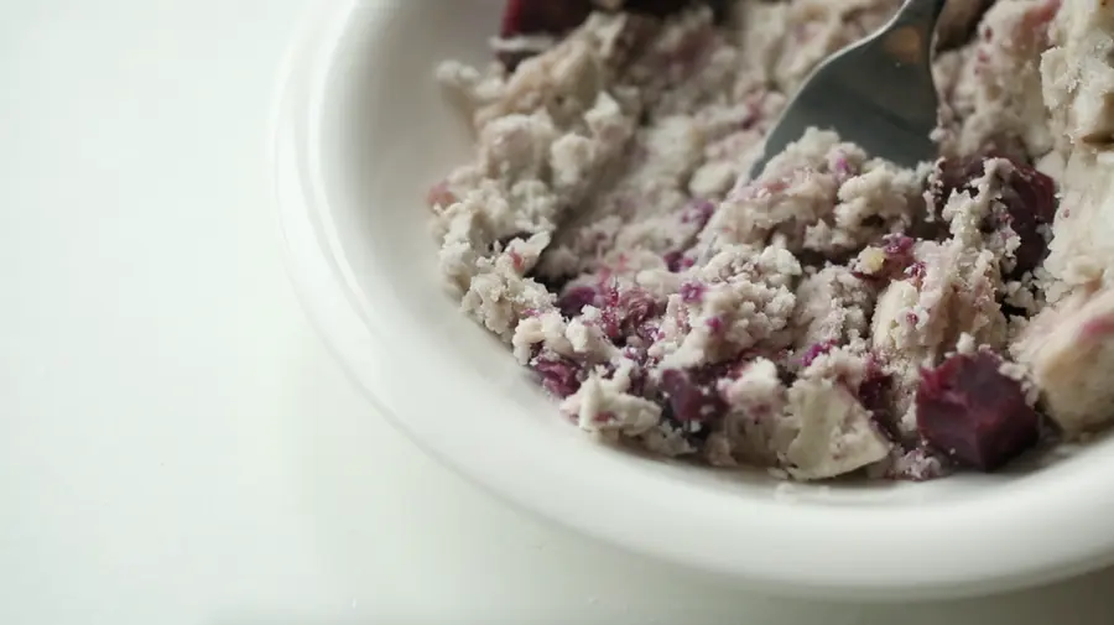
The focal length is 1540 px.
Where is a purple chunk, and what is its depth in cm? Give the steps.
Pixel: (1014, 196)
Edges: (941, 160), (1046, 224)
Size in the image = √((1046 − 941)² + (224 − 160)²) = 123 px
Real size ≈ 1.8 cm
Distance = focal length × real size / size in the image = 1540 × 1.8 / 123 = 22.5 cm
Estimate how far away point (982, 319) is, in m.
0.212
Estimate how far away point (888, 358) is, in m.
0.215
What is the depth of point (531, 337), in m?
0.218
